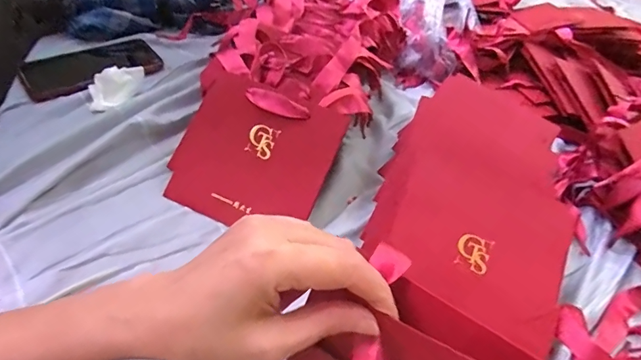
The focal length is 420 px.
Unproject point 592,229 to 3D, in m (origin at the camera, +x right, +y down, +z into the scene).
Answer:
(0.287, 0.053, 0.477)

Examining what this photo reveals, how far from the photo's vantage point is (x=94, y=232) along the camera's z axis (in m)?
0.354

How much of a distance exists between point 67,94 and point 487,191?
47.4cm

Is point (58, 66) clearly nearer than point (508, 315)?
No

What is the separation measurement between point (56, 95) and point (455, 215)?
459mm

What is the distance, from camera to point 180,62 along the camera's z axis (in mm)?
561

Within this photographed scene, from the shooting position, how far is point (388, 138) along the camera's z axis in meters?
0.517

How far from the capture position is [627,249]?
452mm

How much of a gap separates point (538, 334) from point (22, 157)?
0.490 m

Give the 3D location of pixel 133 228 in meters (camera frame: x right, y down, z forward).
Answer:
(-0.171, 0.045, 0.363)

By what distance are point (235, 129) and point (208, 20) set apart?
0.971 ft

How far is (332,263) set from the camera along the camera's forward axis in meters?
0.186

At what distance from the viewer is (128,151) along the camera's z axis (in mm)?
424

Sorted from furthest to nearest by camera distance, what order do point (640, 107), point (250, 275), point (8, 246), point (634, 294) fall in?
1. point (640, 107)
2. point (634, 294)
3. point (8, 246)
4. point (250, 275)

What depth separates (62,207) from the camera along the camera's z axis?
36.2 centimetres

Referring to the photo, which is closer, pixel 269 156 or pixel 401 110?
pixel 269 156

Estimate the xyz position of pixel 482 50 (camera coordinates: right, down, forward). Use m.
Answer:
(0.229, -0.184, 0.626)

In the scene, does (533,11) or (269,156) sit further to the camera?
(533,11)

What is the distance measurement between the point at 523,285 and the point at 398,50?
0.384 meters

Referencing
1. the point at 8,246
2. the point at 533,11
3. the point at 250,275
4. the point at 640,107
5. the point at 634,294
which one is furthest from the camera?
the point at 533,11

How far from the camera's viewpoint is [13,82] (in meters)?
0.451

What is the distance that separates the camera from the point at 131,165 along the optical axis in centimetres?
41.5

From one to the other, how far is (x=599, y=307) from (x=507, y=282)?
0.101 m
